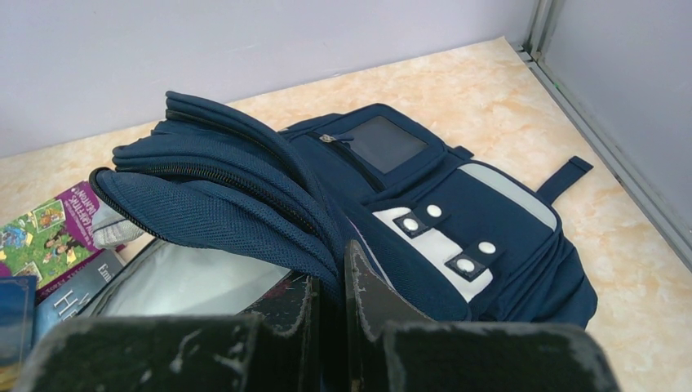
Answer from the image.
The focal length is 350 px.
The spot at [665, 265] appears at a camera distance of 35.2 centimeters.
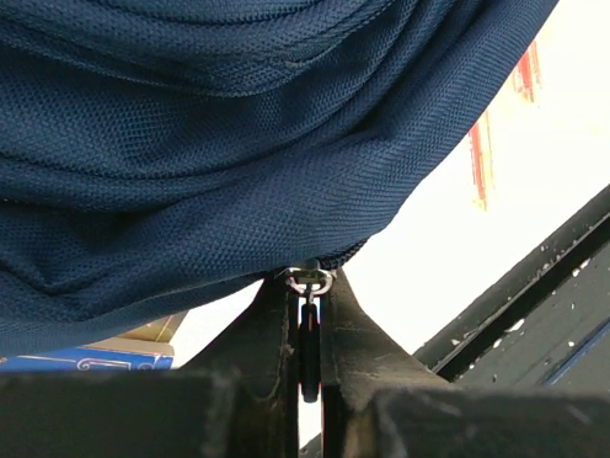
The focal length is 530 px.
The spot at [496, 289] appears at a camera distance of 34.8 centimeters.
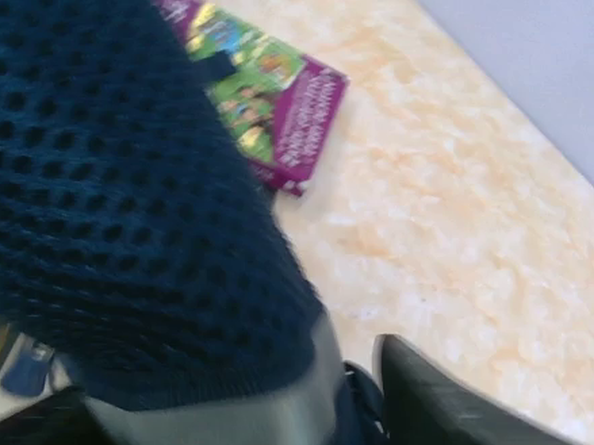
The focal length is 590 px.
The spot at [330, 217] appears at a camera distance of 51.0 centimeters.
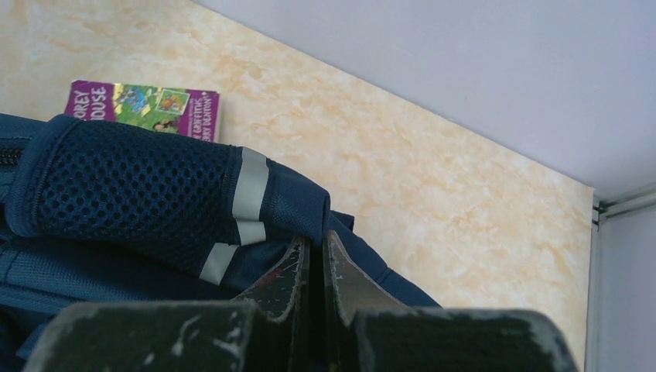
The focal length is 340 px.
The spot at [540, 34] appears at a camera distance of 41.9 centimeters.
